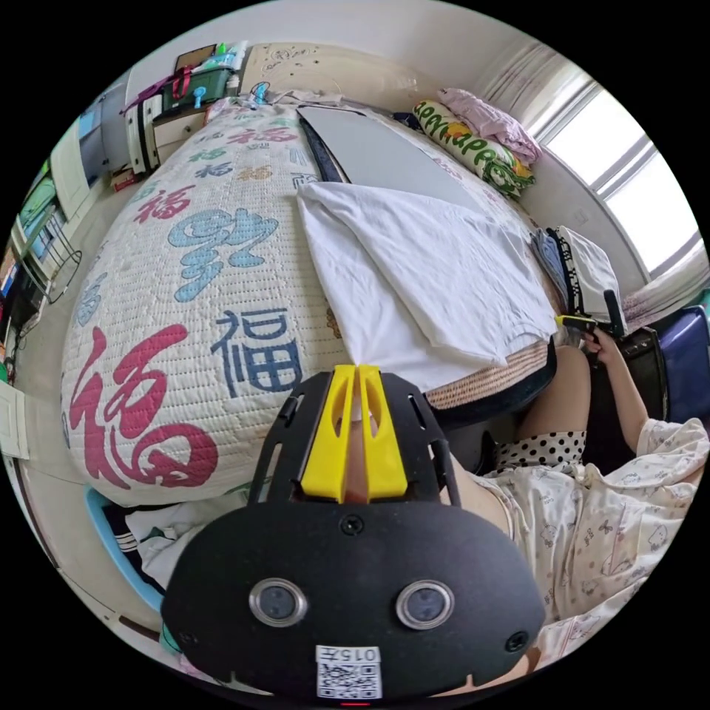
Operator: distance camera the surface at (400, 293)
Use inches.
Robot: 13.8
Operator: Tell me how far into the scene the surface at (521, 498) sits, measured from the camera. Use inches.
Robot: 14.6
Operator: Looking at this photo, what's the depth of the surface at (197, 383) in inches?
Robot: 8.4
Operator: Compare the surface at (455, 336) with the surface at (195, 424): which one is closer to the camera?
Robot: surface at (195, 424)
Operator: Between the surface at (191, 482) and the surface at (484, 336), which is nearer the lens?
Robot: surface at (191, 482)
